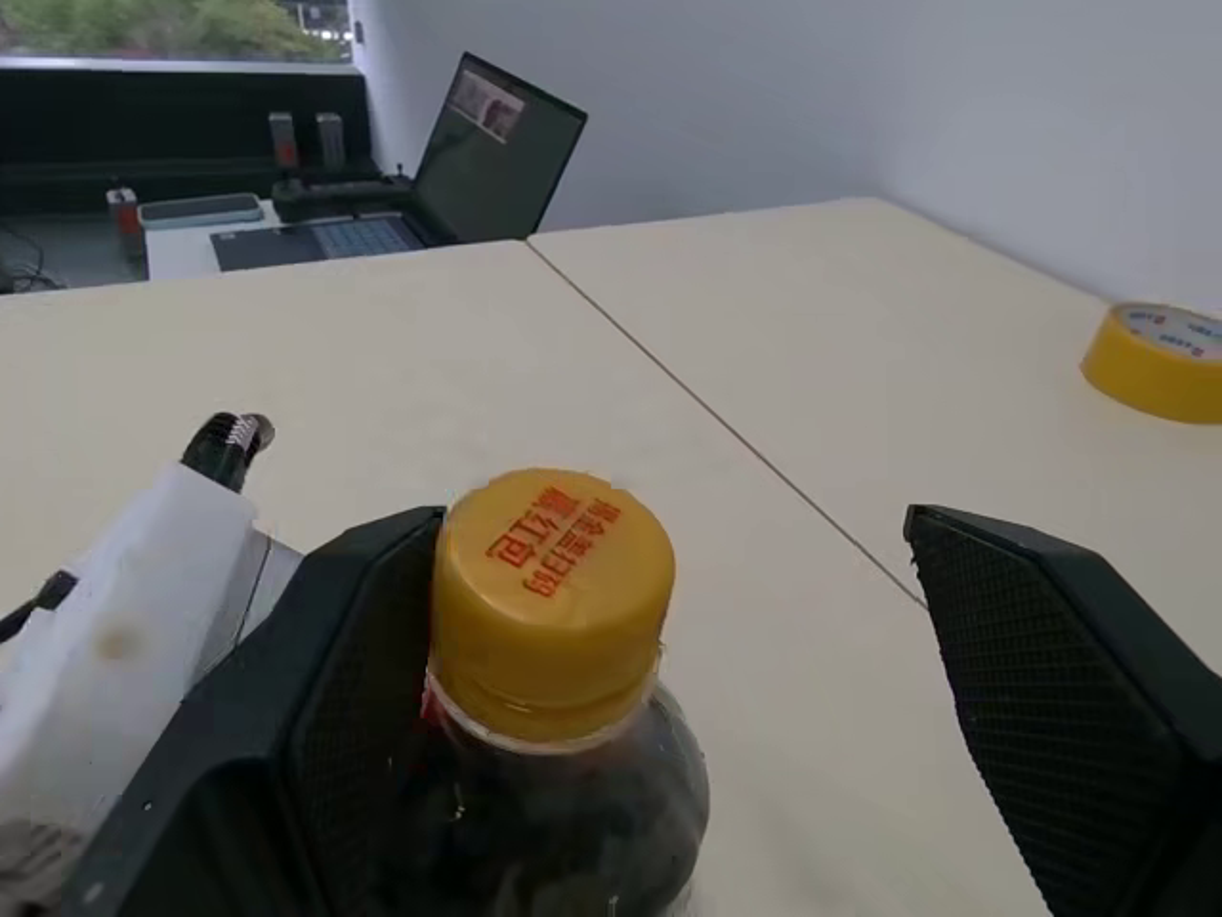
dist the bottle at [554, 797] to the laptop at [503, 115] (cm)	89.0
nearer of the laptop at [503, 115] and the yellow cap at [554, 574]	yellow cap
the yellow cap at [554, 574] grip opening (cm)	2.6
